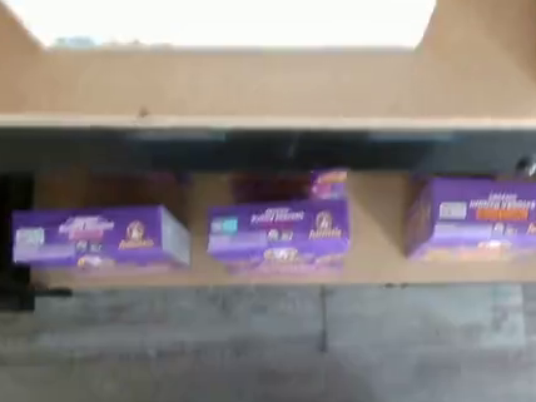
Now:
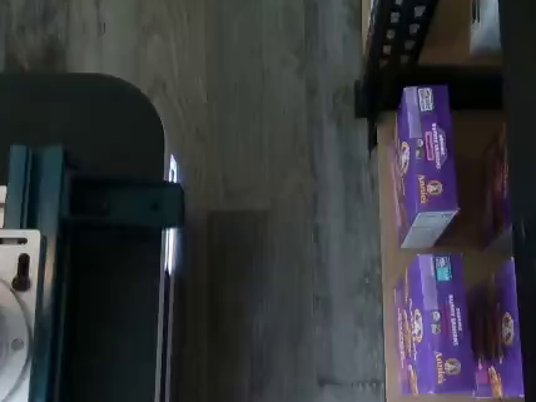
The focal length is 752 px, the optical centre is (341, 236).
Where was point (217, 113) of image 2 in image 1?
hidden
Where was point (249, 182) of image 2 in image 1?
hidden
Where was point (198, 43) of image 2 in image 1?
out of view
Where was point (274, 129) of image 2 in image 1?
hidden
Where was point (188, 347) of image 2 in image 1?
hidden
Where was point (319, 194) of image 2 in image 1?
hidden
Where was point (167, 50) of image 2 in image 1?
out of view
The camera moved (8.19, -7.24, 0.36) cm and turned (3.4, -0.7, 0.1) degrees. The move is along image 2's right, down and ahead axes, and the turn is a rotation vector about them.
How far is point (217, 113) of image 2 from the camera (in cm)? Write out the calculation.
Same point in image 1: hidden, so can't triangulate
Depth by eye ≈ 111.9 cm
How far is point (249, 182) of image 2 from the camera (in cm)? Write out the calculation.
Same point in image 1: hidden, so can't triangulate
Depth by eye ≈ 109.6 cm
